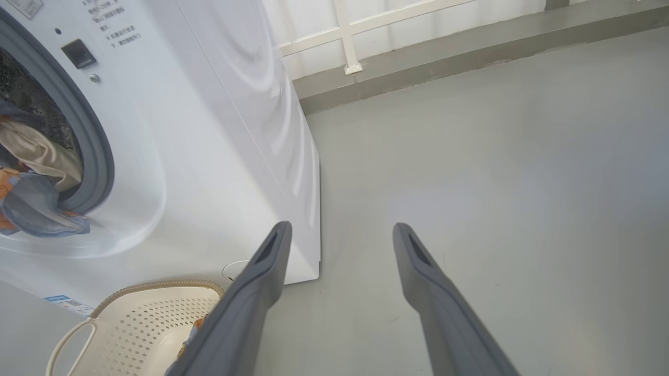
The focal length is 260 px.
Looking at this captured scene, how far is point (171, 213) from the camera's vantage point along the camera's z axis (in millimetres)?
349

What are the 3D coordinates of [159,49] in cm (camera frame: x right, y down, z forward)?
(-14.9, -11.7, 21.8)

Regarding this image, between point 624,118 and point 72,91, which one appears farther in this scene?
point 624,118

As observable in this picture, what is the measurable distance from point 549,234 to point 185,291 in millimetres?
635

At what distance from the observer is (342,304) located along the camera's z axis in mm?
460

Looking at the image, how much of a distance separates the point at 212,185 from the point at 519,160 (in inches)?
24.62

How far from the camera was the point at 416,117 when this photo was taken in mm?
820

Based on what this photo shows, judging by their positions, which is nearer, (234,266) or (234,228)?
(234,228)

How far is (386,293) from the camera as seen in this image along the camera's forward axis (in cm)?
45.2

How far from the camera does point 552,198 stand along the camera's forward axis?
1.610ft

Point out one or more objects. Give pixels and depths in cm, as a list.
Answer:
- low kerb [470,47]: 92.1 cm

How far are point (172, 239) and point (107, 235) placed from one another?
0.368 ft

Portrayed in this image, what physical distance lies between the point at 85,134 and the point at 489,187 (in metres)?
0.67

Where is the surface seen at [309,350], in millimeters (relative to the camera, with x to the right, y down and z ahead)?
(-40, 267, 419)

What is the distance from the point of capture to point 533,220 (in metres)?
0.47

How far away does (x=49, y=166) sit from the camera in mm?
323

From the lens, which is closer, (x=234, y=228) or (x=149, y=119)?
(x=149, y=119)

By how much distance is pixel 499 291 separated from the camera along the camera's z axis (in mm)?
405
